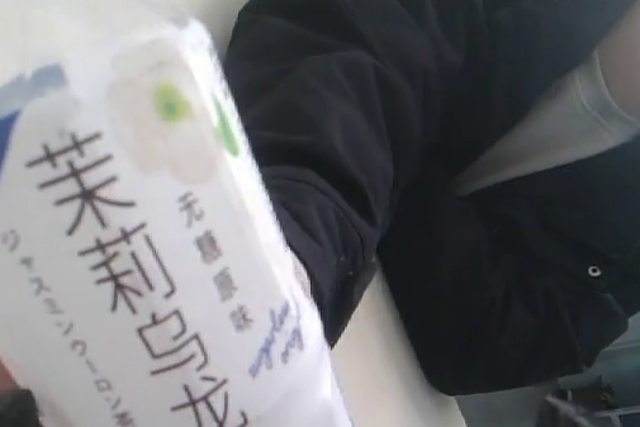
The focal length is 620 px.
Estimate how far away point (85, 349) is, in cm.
9.9
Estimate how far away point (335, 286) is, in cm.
30.8
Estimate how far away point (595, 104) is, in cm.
45.4
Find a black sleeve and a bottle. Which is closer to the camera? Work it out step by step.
Black sleeve: at (339, 77), depth ≈ 35.5 cm
Bottle: at (75, 174), depth ≈ 8.6 cm
Comparison: 8.6 < 35.5
Answer: bottle
